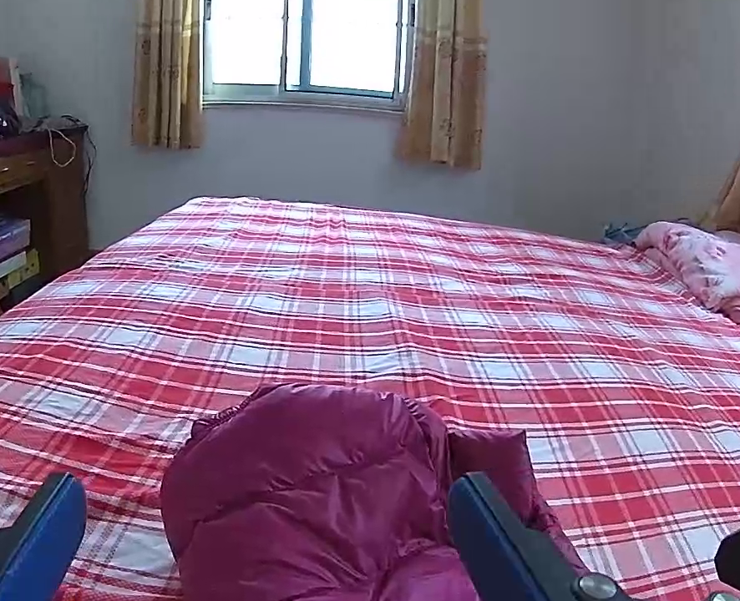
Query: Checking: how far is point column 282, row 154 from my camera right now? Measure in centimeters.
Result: 231 centimeters from the camera.
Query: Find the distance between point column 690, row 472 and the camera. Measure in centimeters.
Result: Close to 48 centimeters.
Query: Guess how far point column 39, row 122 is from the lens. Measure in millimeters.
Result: The camera is 1904 millimeters from point column 39, row 122.
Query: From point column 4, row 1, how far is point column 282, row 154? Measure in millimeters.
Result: Straight line: 1789 millimeters.
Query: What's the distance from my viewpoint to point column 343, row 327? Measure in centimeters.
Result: 73 centimeters, roughly.
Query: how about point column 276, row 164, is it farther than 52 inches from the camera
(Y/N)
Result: Y
